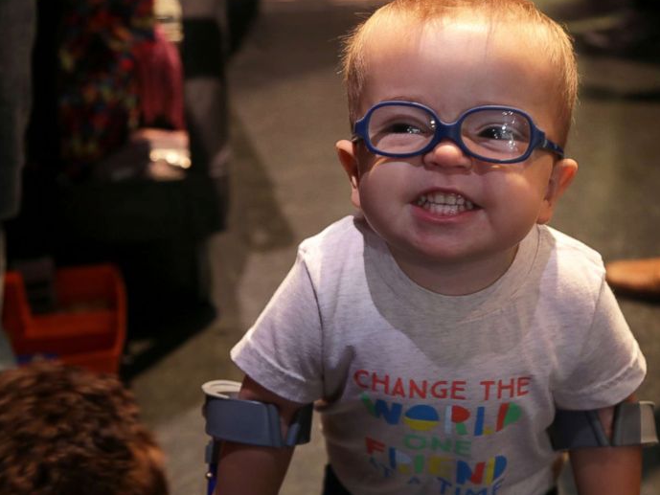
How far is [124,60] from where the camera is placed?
1.71 m

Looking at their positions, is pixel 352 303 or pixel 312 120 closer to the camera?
pixel 352 303

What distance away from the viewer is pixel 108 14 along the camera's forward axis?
1.69 meters

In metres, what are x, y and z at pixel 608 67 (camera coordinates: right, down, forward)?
(0.87, -0.56, 3.01)

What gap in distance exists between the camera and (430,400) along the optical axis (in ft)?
2.83

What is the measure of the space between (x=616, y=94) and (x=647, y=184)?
0.63 meters

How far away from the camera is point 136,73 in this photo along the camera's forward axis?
5.78 feet

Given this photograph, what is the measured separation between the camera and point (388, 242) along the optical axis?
84 centimetres

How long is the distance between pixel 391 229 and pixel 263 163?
1.64 meters

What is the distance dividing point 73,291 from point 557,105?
1.14 m

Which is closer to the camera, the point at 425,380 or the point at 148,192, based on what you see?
the point at 425,380

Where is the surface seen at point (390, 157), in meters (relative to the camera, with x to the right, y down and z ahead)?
(0.05, -0.07, 0.77)

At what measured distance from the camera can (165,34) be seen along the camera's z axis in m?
1.86

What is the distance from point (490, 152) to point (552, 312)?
0.60ft

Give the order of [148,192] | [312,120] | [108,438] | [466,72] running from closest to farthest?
[466,72]
[108,438]
[148,192]
[312,120]

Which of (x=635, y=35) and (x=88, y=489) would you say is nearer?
(x=88, y=489)

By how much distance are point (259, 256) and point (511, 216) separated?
1.23 m

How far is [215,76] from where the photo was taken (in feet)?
5.30

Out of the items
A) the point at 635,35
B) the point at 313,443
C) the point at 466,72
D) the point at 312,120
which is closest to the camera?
the point at 466,72

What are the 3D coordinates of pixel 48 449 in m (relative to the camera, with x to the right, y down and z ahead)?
(-0.23, 0.17, 0.82)

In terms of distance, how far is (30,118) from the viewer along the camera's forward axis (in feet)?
5.37

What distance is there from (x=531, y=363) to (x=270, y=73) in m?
2.28

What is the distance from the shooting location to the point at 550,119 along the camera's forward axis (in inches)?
30.6
